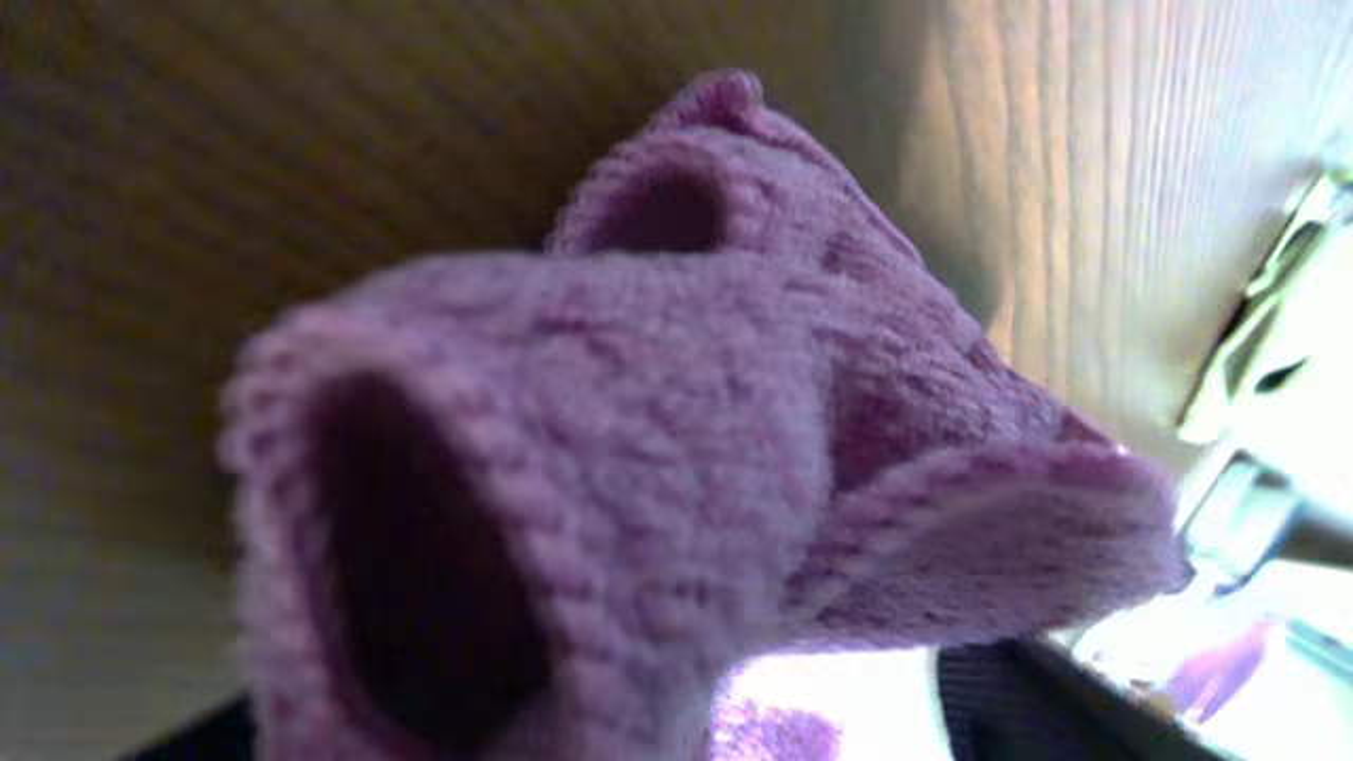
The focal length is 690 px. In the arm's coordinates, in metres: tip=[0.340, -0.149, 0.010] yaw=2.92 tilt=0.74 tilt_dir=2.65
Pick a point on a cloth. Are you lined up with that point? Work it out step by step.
Cloth: at (650, 453)
Spot straight below the gripper: (581, 528)
Offset right in the picture ≈ -0.010 m (measured in the arm's xy plane; from this camera angle, the point appears right of the landing spot)
Offset up in the picture ≈ 0.045 m
Picture right, in the arm's axes = (cos(yaw), sin(yaw)) = (cos(2.92), sin(2.92)) = (-0.976, 0.220)
Picture up, in the arm's axes = (-sin(yaw), cos(yaw)) = (-0.220, -0.976)
Move = offset right × picture right + offset up × picture up = -0.010 × (-0.976, 0.220) + 0.045 × (-0.220, -0.976) = (0.000, -0.046) m
New position = tip + move = (0.340, -0.149) + (0.000, -0.046) = (0.340, -0.195) m
Distance to move = √(0.000² + (-0.046)²) = 0.046 m
Lined up (within 0.02 m)? 0.046 ≥ 0.02, so no
